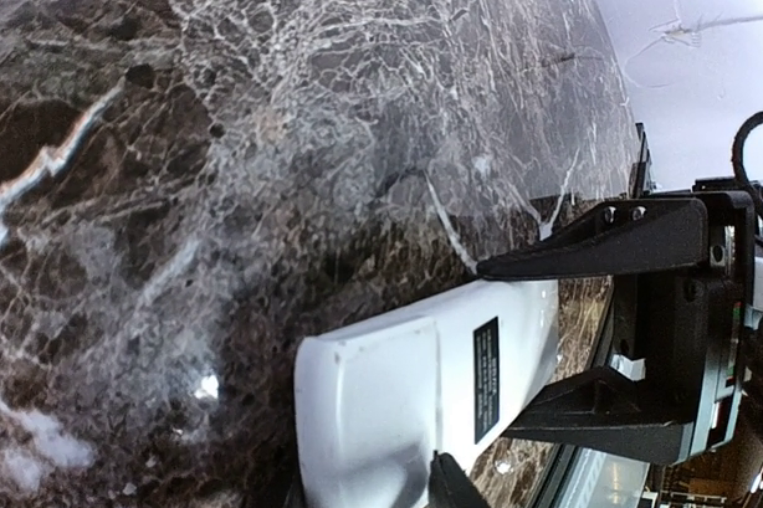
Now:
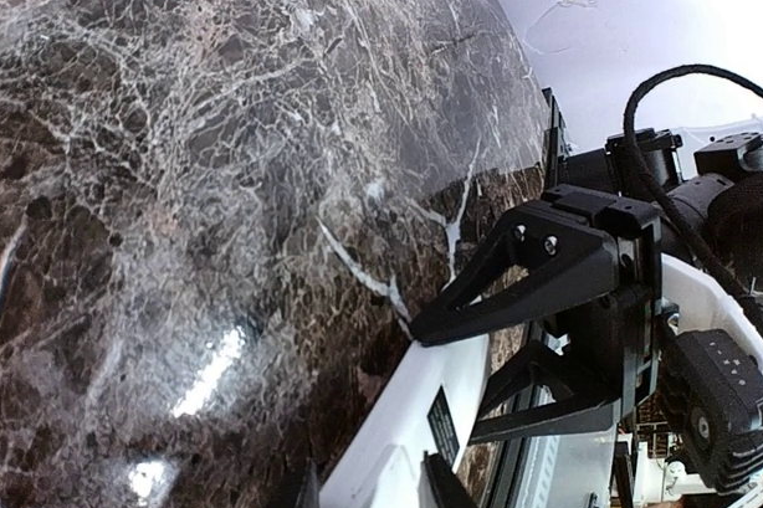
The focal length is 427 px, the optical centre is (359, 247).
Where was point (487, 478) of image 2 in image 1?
[528, 500]
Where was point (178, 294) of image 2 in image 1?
[272, 208]
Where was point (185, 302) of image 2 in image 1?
[278, 219]
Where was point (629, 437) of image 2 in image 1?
[654, 496]
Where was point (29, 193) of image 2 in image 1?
[133, 57]
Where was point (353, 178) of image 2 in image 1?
[464, 146]
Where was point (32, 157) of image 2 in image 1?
[146, 24]
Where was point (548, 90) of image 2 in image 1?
[640, 124]
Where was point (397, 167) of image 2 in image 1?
[504, 149]
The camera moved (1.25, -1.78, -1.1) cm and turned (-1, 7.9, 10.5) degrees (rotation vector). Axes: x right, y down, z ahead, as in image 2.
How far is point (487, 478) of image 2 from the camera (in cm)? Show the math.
Match in image 1: (528, 500)
Lens distortion: too large to triangulate
Depth: about 21.6 cm
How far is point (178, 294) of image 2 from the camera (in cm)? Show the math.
Match in image 1: (272, 208)
Lens distortion: too large to triangulate
Depth: about 10.3 cm
